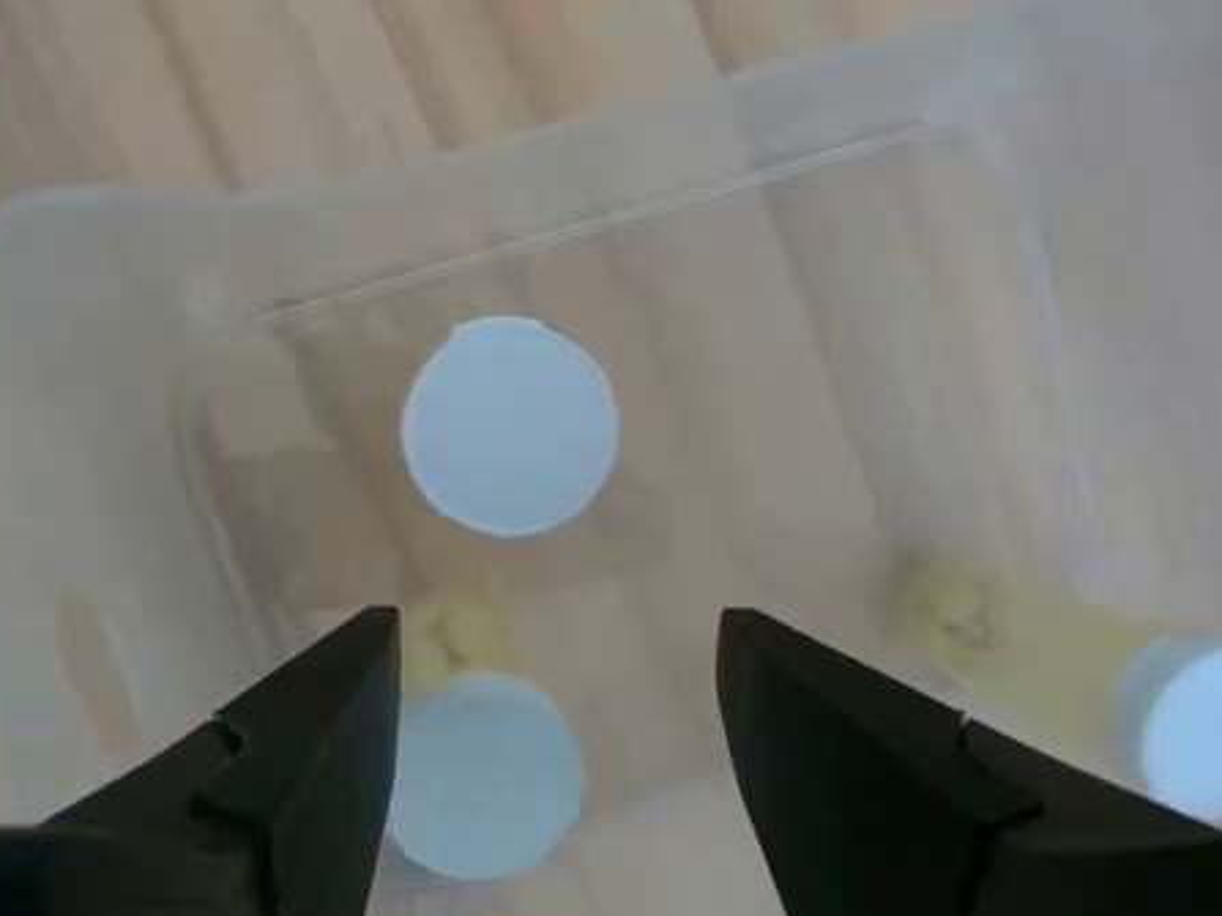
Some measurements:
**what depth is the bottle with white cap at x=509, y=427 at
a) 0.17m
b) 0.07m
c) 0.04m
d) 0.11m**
d

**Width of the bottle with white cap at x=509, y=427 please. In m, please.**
0.03m

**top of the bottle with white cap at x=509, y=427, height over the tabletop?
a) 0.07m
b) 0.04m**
a

